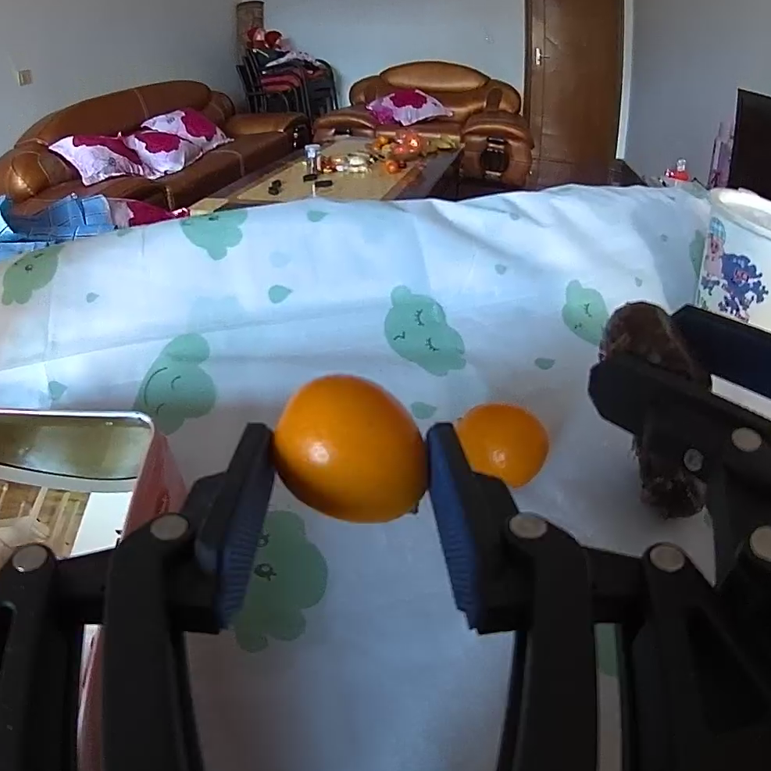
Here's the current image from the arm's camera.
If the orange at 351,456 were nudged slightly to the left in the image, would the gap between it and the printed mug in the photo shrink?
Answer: No.
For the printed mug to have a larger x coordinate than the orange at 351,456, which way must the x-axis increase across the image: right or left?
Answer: Right.
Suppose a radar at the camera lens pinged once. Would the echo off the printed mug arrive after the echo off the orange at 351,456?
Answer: Yes.
